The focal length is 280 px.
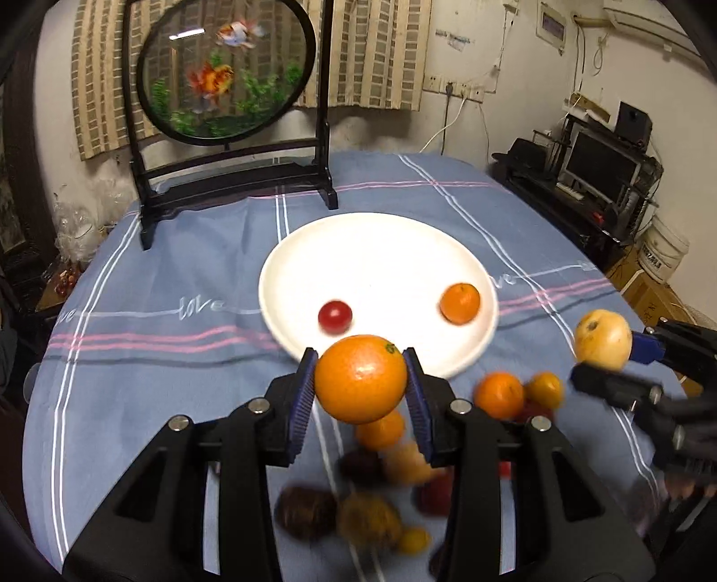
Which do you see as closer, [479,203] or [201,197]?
[201,197]

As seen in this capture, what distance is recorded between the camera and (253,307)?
287 mm

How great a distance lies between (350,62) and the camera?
0.77m

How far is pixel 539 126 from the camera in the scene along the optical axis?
3.738 feet

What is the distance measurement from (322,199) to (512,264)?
34.0 cm

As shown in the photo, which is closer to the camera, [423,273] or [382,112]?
[423,273]

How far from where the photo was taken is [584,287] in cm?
33.0

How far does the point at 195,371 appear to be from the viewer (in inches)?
8.61

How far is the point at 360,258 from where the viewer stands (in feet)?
1.14

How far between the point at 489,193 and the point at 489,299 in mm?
357

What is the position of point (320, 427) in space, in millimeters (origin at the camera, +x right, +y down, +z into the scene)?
(-30, 115, 197)

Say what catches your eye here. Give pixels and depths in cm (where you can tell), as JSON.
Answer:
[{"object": "white oval plate", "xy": [376, 250], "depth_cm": 35.6}, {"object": "black stand", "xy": [223, 71], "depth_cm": 29.5}, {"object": "monitor", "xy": [601, 160]}, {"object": "tangerine", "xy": [460, 302], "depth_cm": 26.2}, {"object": "small red fruit", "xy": [334, 316], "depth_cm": 24.7}]

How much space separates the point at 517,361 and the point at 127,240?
60.4cm

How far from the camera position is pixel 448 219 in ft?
1.43

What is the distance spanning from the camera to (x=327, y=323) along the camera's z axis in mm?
248

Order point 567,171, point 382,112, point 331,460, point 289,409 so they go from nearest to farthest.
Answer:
point 289,409
point 331,460
point 382,112
point 567,171

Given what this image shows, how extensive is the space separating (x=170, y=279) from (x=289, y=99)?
33.2 centimetres

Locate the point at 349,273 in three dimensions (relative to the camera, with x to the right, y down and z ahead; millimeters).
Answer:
(-11, -12, 326)
